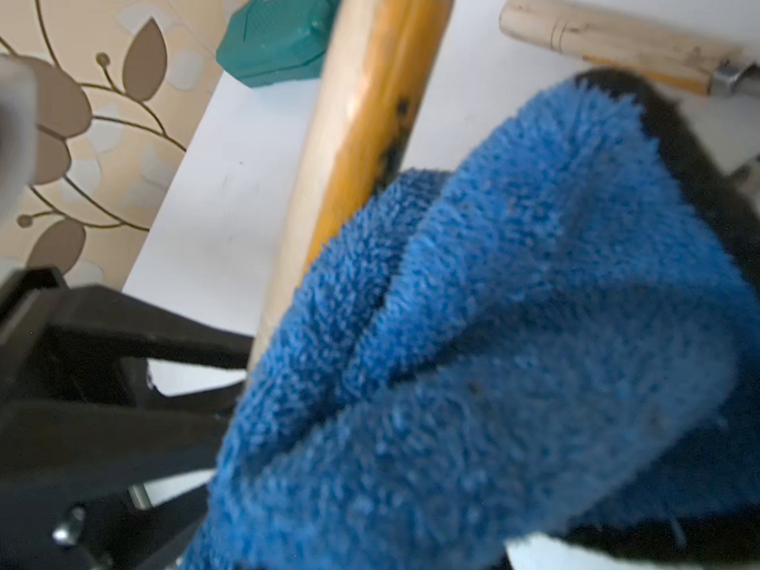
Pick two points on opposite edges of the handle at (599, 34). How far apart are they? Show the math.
Physical size ≈ 12.7 cm
Edges: (505, 6), (715, 69)
Apparent size = sqrt((715 - 505)^2 + (69 - 6)^2) = 219 px
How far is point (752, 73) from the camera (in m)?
0.183
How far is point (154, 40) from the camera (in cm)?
59.2
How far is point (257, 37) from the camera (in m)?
0.424
